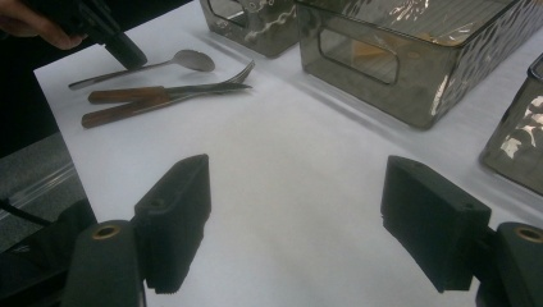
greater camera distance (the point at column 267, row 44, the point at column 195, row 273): point at column 267, row 44
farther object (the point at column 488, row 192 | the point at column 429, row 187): point at column 488, row 192
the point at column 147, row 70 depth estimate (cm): 36.8
